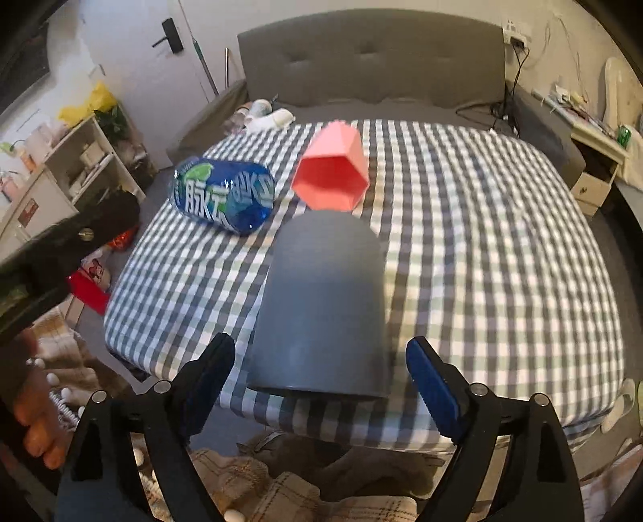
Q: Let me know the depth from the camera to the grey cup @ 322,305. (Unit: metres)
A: 0.109 m
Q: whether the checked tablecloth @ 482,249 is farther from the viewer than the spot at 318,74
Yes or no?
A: no
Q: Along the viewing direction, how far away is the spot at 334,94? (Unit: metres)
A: 0.866 m
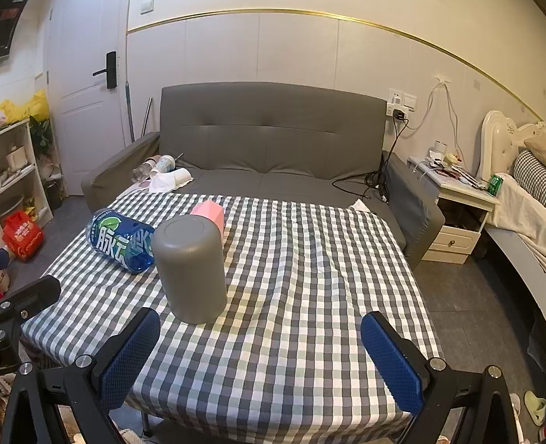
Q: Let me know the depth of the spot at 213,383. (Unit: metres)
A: 0.181 m
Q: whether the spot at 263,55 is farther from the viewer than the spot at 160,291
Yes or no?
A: yes
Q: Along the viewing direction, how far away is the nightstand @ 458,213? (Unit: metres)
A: 1.120 m
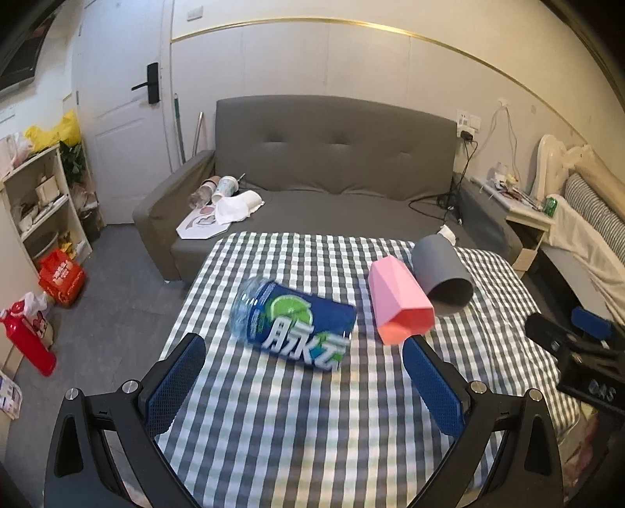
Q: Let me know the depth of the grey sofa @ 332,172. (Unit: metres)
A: 1.018 m
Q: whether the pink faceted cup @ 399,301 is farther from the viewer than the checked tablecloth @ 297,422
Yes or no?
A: yes
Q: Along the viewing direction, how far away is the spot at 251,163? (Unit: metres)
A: 1.017 m
